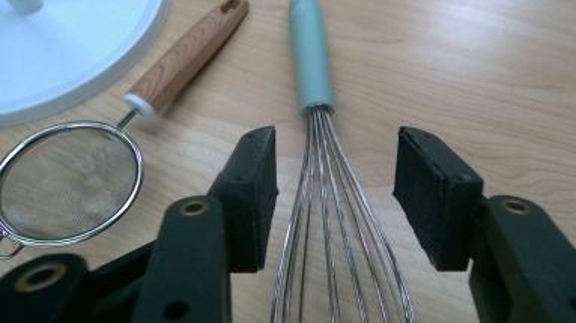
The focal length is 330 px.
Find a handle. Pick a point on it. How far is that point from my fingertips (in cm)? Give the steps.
Where the fingertips would meet: pixel (343, 167), depth: about 11.2 cm
Handle: pixel (169, 74), depth: about 20.2 cm
Forward = object depth - fingertip depth = 20.2 - 11.2 = 9.0 cm
Right of the fingertips: about -10.1 cm
Down from the fingertips: about -5.1 cm
Total distance = sqrt(forward^2 + right^2 + down^2) = sqrt(9.0^2 + (-10.1)^2 + (-5.1)^2) = 14.5 cm
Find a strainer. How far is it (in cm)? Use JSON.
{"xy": [71, 169], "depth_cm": 20.1}
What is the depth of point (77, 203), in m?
0.190
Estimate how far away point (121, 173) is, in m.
0.198
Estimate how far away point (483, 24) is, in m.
0.247
